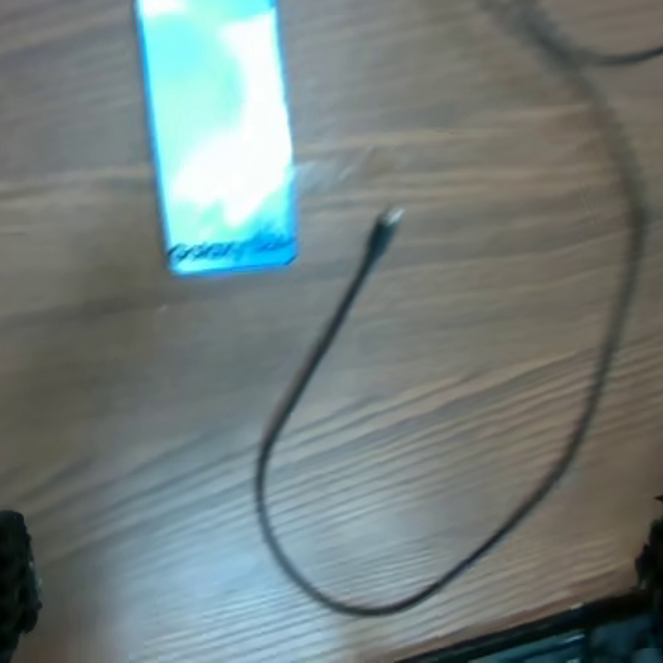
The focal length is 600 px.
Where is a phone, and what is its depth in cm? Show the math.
Pixel: (216, 94)
Edge pixels: (153, 139), (288, 124)
Apparent size = sqrt((288 - 153)^2 + (139 - 124)^2) = 136 px
True size: about 7.6 cm
Depth = focal length * true size / apparent size = 600 * 7.6 / 136 = 33.5 cm
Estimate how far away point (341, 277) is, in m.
0.373
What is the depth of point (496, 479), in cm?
42.5
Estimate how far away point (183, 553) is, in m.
0.388
